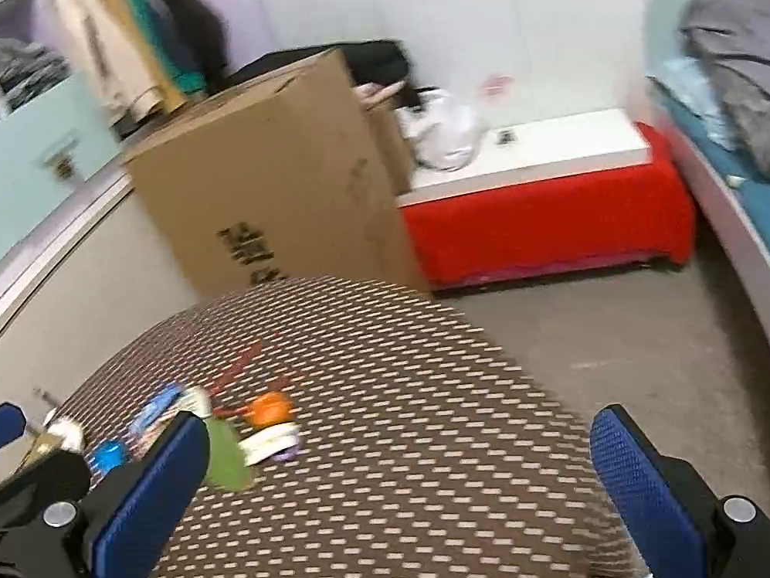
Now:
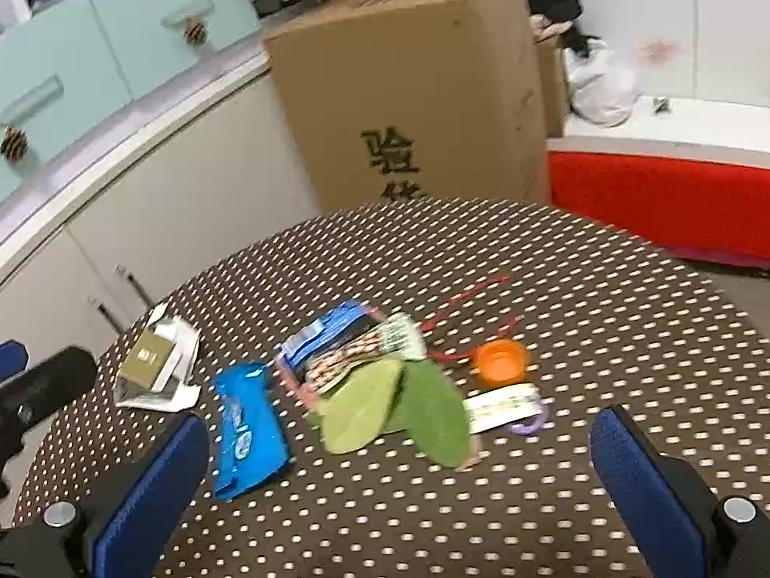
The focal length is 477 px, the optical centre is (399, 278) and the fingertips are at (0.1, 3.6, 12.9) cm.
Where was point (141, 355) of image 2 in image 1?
[41, 449]
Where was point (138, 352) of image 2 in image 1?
[39, 447]
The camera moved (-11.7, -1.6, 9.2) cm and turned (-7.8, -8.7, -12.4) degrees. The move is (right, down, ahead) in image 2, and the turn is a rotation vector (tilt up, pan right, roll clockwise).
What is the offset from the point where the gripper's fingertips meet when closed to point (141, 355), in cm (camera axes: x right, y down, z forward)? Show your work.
Same point in image 1: (41, 449)
Lens distortion: too large to triangulate
Depth ≈ 30.9 cm
Right of the camera ≈ -18.9 cm
Down from the camera ≈ 5.7 cm
Offset = (right, down, depth) - fingertips = (-18.9, 5.7, 30.9) - (0.1, 3.6, 12.9) = (-19.0, 2.1, 18.0) cm
Would the fingertips close on that exact spot? no
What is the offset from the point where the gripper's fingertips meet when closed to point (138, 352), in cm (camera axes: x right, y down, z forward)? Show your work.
Same point in image 1: (39, 447)
Lens distortion: too large to triangulate
Depth ≈ 30.9 cm
Right of the camera ≈ -19.2 cm
Down from the camera ≈ 5.5 cm
Offset = (right, down, depth) - fingertips = (-19.2, 5.5, 30.9) - (0.1, 3.6, 12.9) = (-19.3, 1.9, 18.0) cm
Would the fingertips close on that exact spot? no
